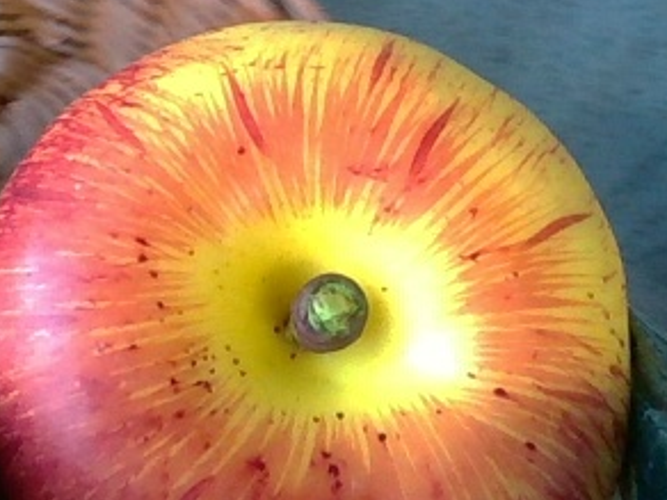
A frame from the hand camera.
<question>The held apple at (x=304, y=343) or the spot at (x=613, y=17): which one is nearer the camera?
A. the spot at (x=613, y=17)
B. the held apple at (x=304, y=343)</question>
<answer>B. the held apple at (x=304, y=343)</answer>
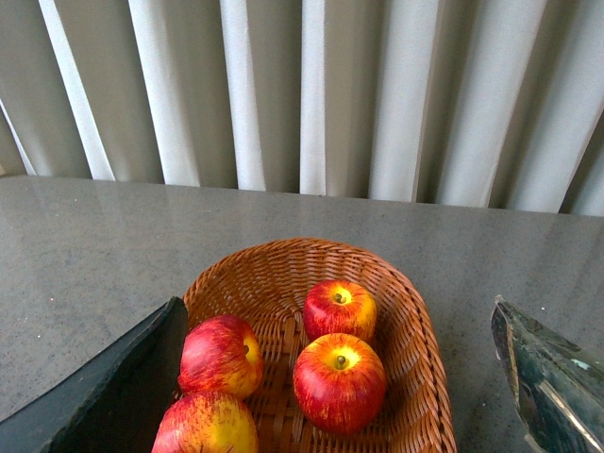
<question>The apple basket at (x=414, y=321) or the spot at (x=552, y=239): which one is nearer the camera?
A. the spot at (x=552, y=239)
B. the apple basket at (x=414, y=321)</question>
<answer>B. the apple basket at (x=414, y=321)</answer>
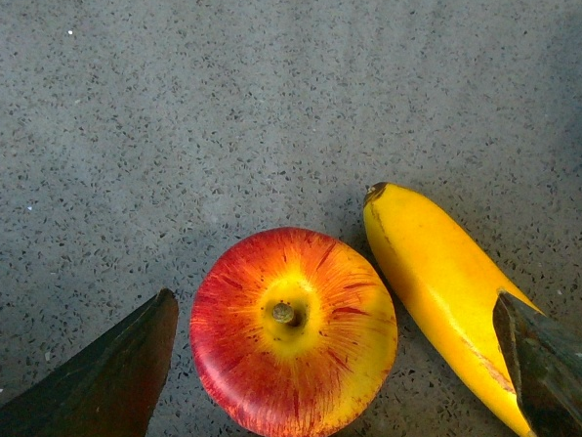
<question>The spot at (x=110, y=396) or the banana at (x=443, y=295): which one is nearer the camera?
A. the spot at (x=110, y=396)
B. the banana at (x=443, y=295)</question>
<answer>A. the spot at (x=110, y=396)</answer>
